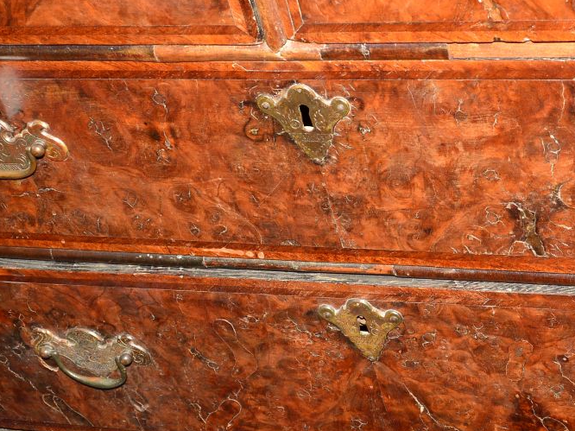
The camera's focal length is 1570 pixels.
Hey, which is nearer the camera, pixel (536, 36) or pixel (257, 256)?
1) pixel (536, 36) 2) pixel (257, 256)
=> 1)
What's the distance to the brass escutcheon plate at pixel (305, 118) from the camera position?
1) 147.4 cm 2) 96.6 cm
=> 2)
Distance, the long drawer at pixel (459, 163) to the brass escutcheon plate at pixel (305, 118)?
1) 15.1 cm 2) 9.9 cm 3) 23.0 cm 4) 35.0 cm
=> 2)
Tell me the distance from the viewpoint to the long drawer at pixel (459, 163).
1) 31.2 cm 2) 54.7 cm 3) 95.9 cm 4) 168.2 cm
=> 3)
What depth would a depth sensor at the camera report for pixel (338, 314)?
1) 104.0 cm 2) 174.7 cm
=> 1)
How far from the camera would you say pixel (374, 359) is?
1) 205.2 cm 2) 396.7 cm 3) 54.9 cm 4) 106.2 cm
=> 4)
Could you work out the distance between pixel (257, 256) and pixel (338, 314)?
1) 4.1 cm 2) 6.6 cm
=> 2)
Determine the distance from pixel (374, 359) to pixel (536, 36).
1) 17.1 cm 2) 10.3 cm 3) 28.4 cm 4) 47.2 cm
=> 3)
